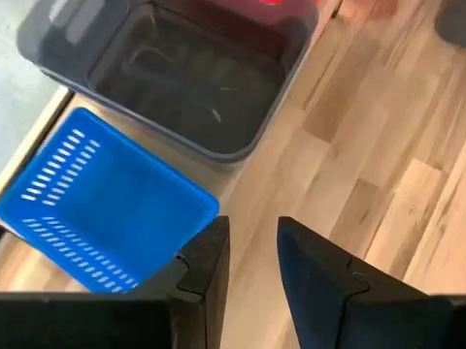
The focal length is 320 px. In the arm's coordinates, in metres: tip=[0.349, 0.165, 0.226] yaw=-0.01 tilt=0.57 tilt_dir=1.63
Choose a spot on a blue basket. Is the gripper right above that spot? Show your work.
Blue basket: at (102, 209)
Spot straight below the gripper: (251, 242)
Offset right in the picture ≈ -0.150 m
Offset up in the picture ≈ 0.031 m
Picture right, in the arm's axes = (cos(yaw), sin(yaw)) = (cos(-0.01), sin(-0.01)) = (1.000, -0.010)
Picture up, in the arm's axes = (-sin(yaw), cos(yaw)) = (0.010, 1.000)
Move = offset right × picture right + offset up × picture up = -0.150 × (1.000, -0.010) + 0.031 × (0.010, 1.000) = (-0.150, 0.033) m
New position = tip + move = (0.349, 0.165) + (-0.150, 0.033) = (0.199, 0.198) m
Distance to move = √((-0.150)² + 0.033²) = 0.154 m
Lined up (within 0.02 m)? 0.154 ≥ 0.02, so no
